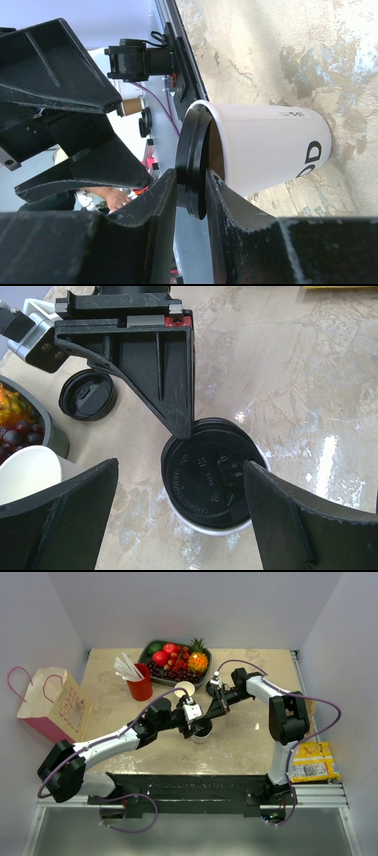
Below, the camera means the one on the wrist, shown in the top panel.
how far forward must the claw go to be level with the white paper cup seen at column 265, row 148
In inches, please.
Around 0.7 inches to go.
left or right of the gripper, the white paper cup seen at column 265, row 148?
Going by the photo, right.
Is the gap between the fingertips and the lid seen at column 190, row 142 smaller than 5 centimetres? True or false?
True
